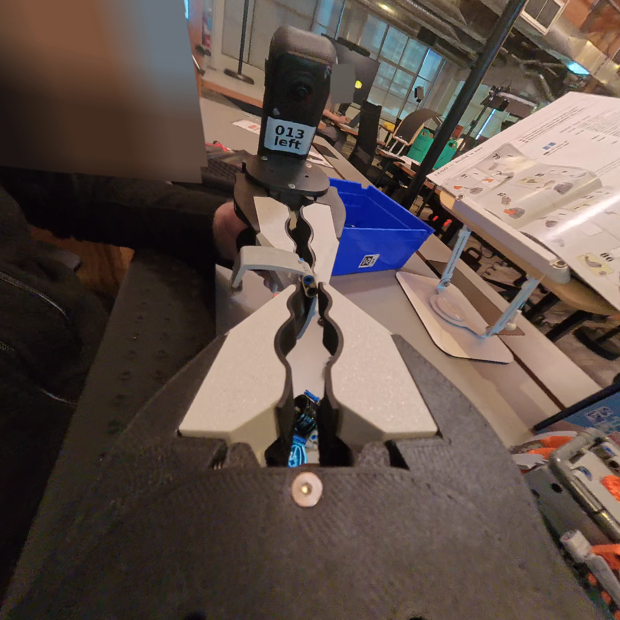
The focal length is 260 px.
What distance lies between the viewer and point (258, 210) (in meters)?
0.19

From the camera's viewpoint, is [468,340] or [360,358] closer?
[360,358]

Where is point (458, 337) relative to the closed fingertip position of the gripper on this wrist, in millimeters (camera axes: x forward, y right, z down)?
(297, 255, 62)

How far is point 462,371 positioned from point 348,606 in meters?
0.42

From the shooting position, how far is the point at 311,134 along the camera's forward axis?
0.22 m

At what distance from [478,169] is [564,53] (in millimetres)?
6494

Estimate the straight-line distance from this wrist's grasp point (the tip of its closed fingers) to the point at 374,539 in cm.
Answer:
12.2

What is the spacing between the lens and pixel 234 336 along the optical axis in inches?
3.66

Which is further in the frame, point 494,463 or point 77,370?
point 77,370

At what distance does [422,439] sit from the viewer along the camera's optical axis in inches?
2.46

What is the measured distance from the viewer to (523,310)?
2.22 metres

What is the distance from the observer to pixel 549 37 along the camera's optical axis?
388.9 cm

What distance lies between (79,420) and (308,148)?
28.0cm

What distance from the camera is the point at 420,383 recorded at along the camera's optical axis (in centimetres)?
7.6

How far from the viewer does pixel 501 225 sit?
0.37 metres

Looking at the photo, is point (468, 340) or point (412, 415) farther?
point (468, 340)

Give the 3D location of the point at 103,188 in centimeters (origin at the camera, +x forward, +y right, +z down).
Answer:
(30.1, -23.9, -14.0)

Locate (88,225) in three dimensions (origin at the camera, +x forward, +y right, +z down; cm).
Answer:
(31.5, -26.8, -10.2)

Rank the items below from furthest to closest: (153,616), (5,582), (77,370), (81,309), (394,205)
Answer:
1. (394,205)
2. (81,309)
3. (77,370)
4. (5,582)
5. (153,616)

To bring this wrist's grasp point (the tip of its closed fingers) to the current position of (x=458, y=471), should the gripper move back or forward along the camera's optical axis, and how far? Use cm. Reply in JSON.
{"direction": "back", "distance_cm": 9.6}

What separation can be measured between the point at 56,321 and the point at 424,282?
1.881 ft

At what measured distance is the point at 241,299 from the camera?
35.7 cm

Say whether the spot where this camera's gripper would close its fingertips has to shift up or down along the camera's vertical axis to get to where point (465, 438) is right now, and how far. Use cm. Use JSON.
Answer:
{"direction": "down", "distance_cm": 4.6}

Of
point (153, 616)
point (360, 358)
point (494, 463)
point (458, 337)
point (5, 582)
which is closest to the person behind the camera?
point (153, 616)

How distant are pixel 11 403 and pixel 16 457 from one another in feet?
0.11

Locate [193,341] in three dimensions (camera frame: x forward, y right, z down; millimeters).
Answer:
(263, -118, 32)

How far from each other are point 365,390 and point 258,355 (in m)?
0.04
